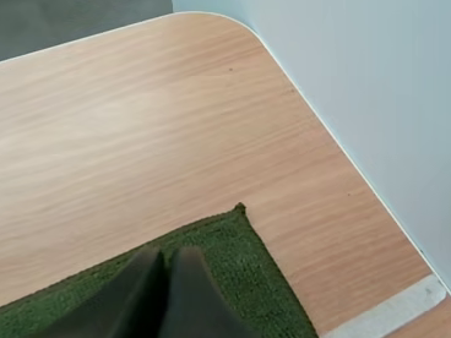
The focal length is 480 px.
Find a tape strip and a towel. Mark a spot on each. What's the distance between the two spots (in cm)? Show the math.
Tape strip: at (382, 315), depth ≈ 19.8 cm
Towel: at (261, 287), depth ≈ 20.2 cm
Difference across the image ≈ 5.2 cm
Depth difference = 20.2 - 19.8 = 0.4 cm
Total distance = √(difference across the image² + depth difference²) = √(5.2² + 0.4²) = 5.2 cm
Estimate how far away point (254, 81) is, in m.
0.274
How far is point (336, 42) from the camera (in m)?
0.219
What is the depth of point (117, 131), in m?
0.251
